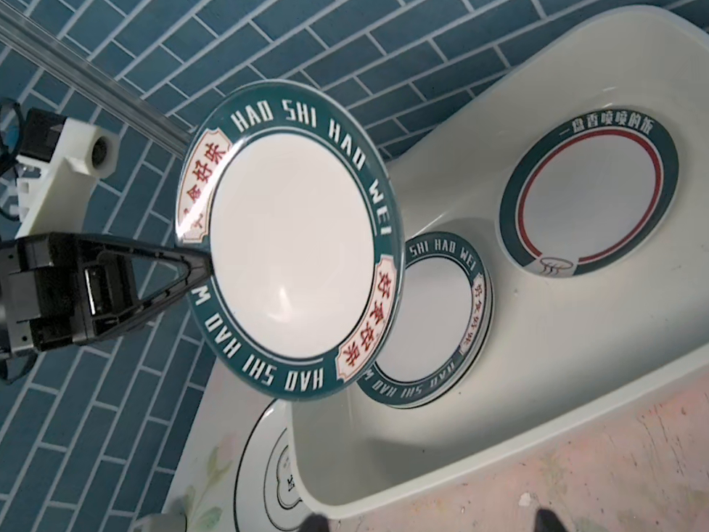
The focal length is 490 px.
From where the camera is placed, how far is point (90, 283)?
1.087 feet

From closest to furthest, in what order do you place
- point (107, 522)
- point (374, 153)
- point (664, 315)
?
point (374, 153), point (664, 315), point (107, 522)

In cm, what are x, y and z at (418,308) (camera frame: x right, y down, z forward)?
(7.2, 4.3, 52.1)

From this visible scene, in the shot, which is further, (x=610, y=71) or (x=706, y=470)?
(x=610, y=71)

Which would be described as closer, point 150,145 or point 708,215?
point 708,215

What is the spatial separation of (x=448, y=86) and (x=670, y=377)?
44.4 centimetres

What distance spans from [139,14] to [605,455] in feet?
2.302

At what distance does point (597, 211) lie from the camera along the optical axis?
1.428ft

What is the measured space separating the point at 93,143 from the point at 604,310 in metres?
0.400

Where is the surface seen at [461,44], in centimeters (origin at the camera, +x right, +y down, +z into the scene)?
(12.6, -23.8, 54.7)

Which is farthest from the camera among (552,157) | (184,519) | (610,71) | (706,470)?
(184,519)

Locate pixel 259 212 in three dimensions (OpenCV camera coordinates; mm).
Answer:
(-58, -32, 326)

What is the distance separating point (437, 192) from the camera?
56.6 centimetres

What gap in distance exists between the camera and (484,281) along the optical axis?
0.457 metres

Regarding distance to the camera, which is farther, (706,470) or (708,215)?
(708,215)

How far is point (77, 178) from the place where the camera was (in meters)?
0.342

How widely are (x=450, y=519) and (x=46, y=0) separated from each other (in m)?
0.757

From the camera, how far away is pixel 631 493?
33.4cm

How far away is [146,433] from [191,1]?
0.581 metres

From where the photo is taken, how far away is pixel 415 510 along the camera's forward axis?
0.456 metres

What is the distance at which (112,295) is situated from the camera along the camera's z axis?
341mm

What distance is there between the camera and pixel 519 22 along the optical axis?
1.636 feet

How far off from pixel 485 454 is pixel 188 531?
51.3 cm
